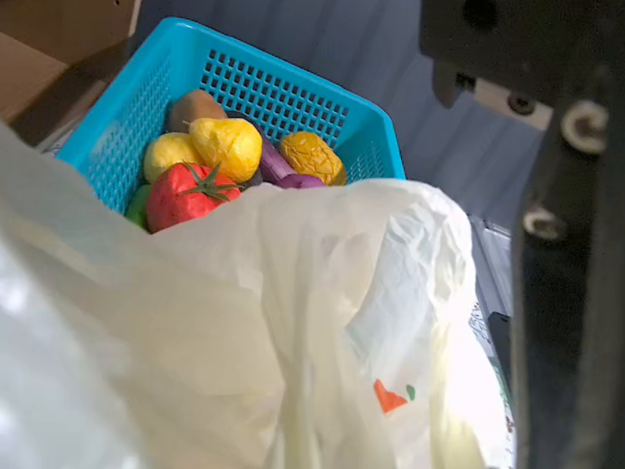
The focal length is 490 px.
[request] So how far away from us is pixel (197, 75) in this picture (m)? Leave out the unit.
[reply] 0.560
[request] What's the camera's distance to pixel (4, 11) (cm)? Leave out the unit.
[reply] 52.8
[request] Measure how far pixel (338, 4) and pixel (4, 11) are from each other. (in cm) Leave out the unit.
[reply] 33.9
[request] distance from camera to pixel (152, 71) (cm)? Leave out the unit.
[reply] 46.1
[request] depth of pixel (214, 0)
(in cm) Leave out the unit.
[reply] 58.6
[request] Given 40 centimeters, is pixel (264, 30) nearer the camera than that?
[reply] no
